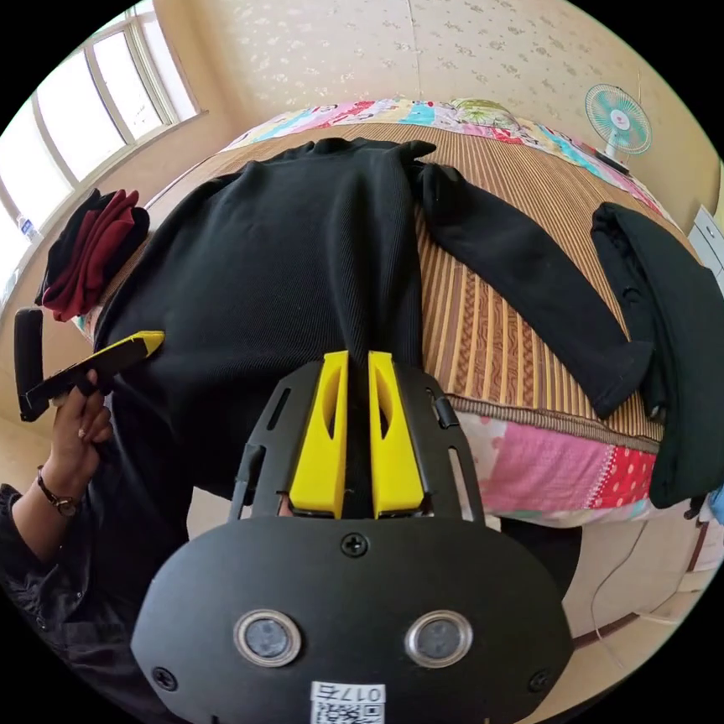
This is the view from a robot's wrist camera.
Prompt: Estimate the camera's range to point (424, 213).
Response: It's roughly 11.0 in from the lens.

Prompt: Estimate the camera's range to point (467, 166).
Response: It's roughly 16.2 in from the lens.

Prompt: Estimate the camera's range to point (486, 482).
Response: It's roughly 7.1 in from the lens.

